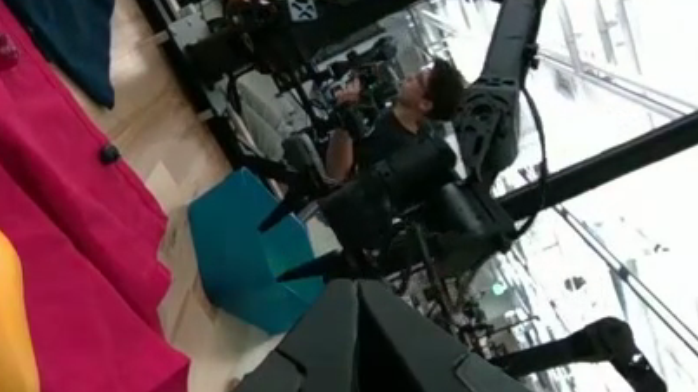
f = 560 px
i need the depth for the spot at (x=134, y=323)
34.9 cm
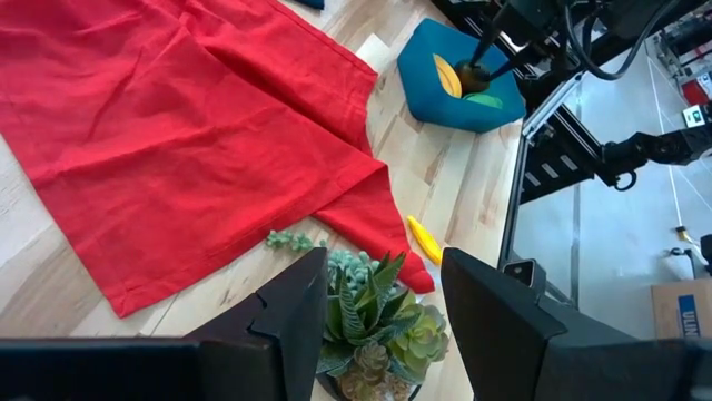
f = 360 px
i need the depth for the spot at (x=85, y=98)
28.0 cm
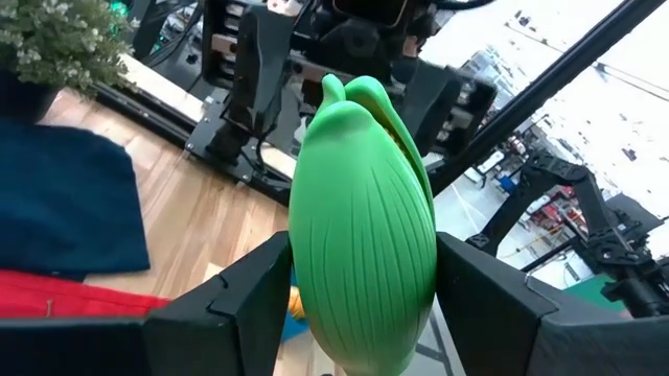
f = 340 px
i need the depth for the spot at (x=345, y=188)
8.1 cm
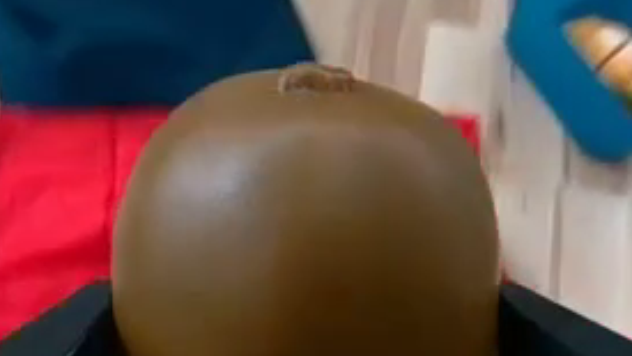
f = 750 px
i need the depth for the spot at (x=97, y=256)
42.4 cm
